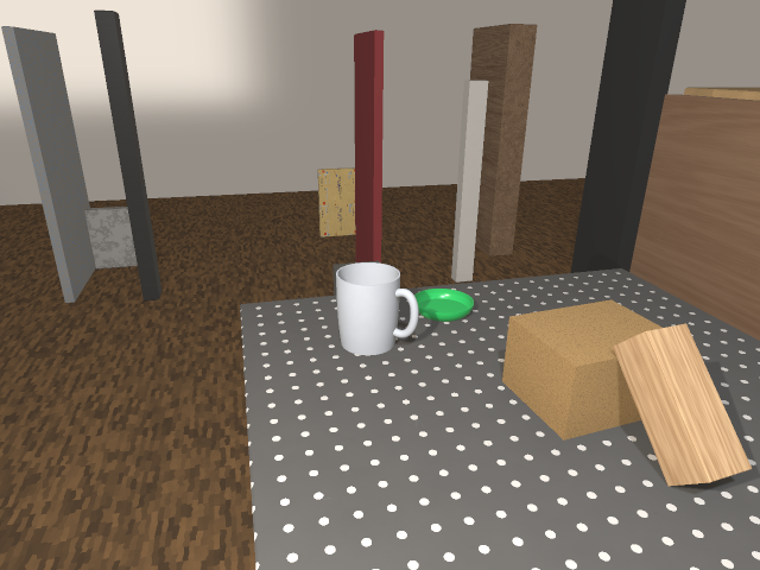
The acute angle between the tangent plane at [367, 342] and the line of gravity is 6 deg.
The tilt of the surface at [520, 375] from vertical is 0 deg.
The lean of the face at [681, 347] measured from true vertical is 45 deg.
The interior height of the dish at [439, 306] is 1.4 centimetres.
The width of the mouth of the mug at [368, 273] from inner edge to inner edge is 7.3 centimetres.
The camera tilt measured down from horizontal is 22 deg.
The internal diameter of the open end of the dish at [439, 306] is 8.4 centimetres.
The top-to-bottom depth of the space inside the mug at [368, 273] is 8.6 centimetres.
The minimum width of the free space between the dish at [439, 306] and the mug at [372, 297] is 6.2 centimetres.
